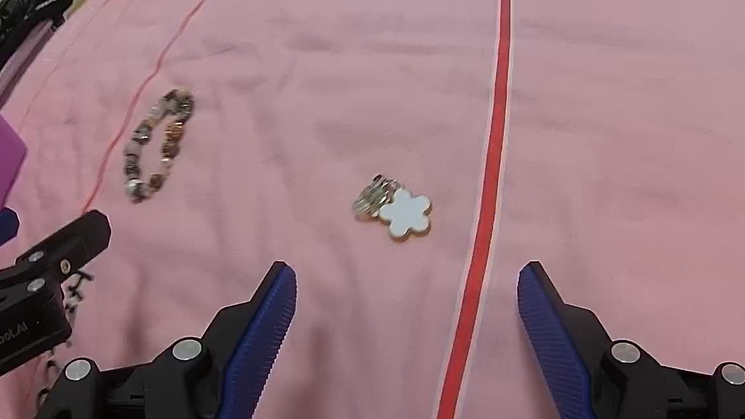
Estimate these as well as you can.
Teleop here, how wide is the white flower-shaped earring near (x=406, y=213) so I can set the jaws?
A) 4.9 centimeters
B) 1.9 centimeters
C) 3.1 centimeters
B) 1.9 centimeters
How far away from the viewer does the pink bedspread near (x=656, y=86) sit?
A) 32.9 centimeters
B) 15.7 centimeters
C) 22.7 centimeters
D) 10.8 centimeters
B) 15.7 centimeters
